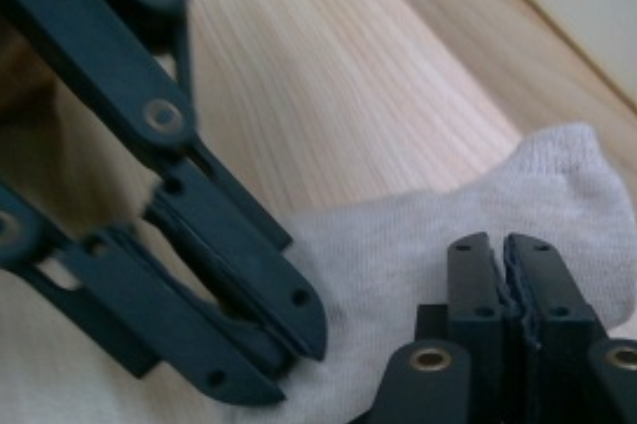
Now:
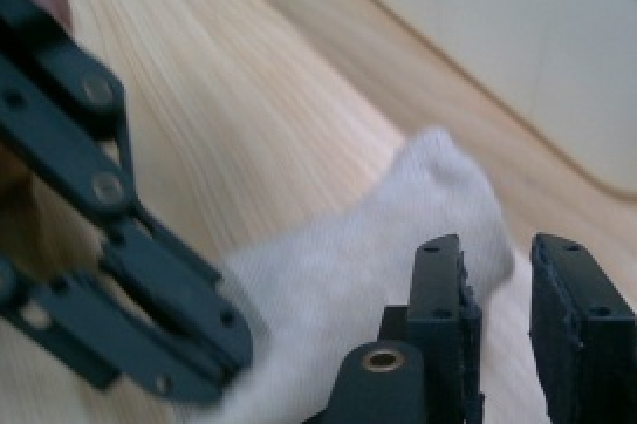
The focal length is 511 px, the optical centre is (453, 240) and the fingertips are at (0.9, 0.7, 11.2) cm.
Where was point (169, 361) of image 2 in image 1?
[224, 349]
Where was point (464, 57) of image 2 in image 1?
[562, 10]
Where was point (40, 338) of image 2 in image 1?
[64, 305]
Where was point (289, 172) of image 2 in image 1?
[353, 118]
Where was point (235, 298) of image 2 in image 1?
[305, 269]
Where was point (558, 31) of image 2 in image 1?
out of view
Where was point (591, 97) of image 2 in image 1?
out of view
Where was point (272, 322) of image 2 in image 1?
[350, 304]
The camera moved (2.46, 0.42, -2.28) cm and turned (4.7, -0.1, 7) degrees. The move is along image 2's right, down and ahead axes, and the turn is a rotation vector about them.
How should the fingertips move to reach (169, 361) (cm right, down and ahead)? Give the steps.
Same point in image 1: (224, 349)
Lens distortion: small
With the camera's turn undone = (224, 349) rotated by (-4.7, 0.1, -7) degrees = (238, 421)
Disparity in x = 238 - 169 = 69 px
Pixels from centre = 238 - 453 = -215 px
Depth = (focal length · move right - pixels from centre · move ahead) / disparity = (511 · 2.46 - (-215) · (-2.28)) / 69 = (1257.06 - 490.2) / 69 = 766.86 / 69 = 11.1 cm
Right of the camera = (x - centre x) · depth / focal length = (169 - 453) · 11.1 / 511 = -6.2 cm
Down from the camera = (y - centre y) · depth / focal length = (361 - 240) · 11.1 / 511 = 2.6 cm
From the fingertips = (right, down, depth) - fingertips = (-6.2, 2.6, 11.1) - (0.9, 0.7, 11.2) = (-7.1, 1.9, -0.1) cm
Is that point where the fingertips would close? no
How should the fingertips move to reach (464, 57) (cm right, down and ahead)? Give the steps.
Same point in image 1: (562, 10)
Lens distortion: small
With the camera's turn undone = (562, 10) rotated by (-4.7, 0.1, -7) degrees = (534, 47)
Disparity in x = 534 - 464 = 70 px
Pixels from centre = 534 - 453 = 81 px
Depth = (focal length · move right - pixels from centre · move ahead) / disparity = (511 · 2.46 - 81 · (-2.28)) / 70 = (1257.06 - (-184.68)) / 70 = 1441.74 / 70 = 20.6 cm
Right of the camera = (x - centre x) · depth / focal length = (464 - 453) · 20.6 / 511 = 0.4 cm
Down from the camera = (y - centre y) · depth / focal length = (57 - 240) · 20.6 / 511 = -7.4 cm
From the fingertips = (right, down, depth) - fingertips = (0.4, -7.4, 20.6) - (0.9, 0.7, 11.2) = (-0.5, -8.1, 9.4) cm
Is that point where the fingertips would close? no
